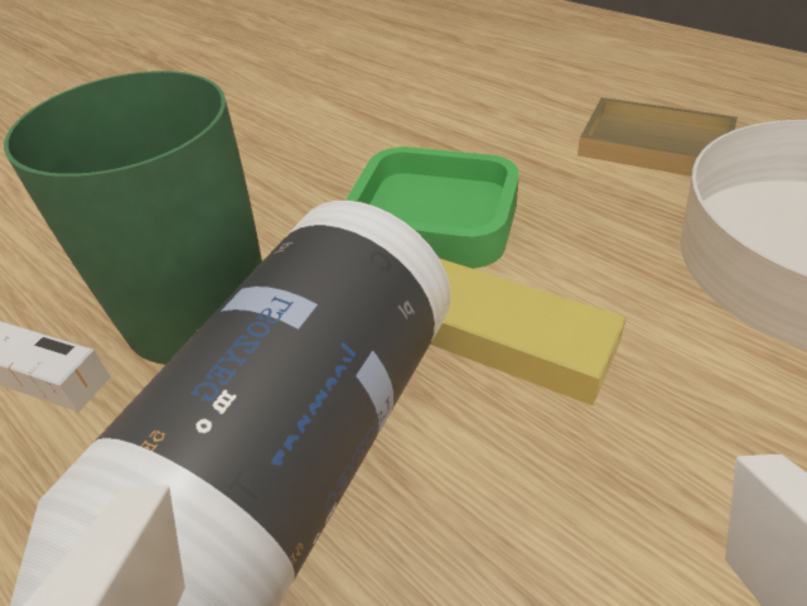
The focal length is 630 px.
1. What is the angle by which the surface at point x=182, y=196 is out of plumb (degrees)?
1
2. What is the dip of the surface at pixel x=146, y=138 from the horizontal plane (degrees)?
88
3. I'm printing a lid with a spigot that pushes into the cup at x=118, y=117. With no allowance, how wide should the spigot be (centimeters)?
7
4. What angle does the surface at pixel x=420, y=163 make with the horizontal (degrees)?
90
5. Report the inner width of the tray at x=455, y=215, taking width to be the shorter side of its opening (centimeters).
6
